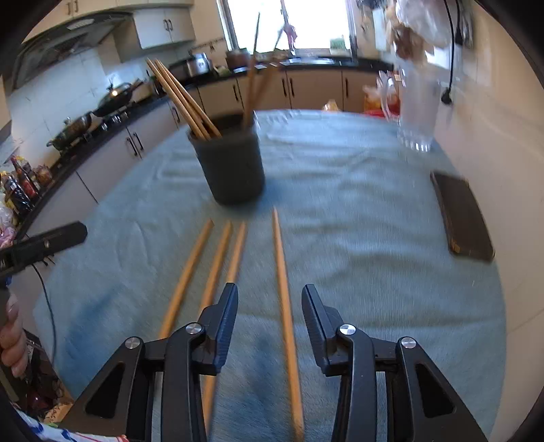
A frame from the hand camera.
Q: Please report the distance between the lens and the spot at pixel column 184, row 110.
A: The camera is 196mm from the spot at pixel column 184, row 110.
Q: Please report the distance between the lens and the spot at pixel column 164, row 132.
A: The camera is 1132mm from the spot at pixel column 164, row 132.
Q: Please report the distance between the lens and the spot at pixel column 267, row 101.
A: The camera is 1279mm from the spot at pixel column 267, row 101.
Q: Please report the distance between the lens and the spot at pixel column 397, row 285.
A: The camera is 162mm from the spot at pixel column 397, row 285.
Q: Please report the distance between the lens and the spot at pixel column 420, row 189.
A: The camera is 235mm from the spot at pixel column 420, row 189.
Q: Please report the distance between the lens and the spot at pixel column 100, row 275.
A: The camera is 220mm from the spot at pixel column 100, row 275.
